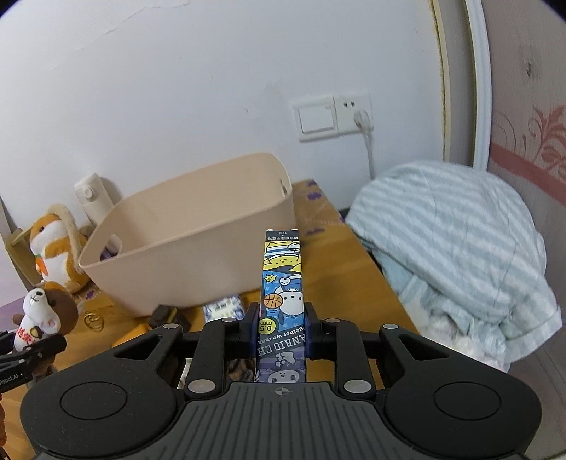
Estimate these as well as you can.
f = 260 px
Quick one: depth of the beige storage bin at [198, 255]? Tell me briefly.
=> The range from the camera to the beige storage bin at [198, 255] is 27.1 cm.
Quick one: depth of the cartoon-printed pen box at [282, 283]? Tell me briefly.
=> The range from the camera to the cartoon-printed pen box at [282, 283] is 13.4 cm.
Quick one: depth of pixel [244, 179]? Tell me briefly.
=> The range from the camera to pixel [244, 179] is 43.0 cm.
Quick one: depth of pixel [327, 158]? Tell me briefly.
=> The range from the camera to pixel [327, 158] is 54.5 cm.
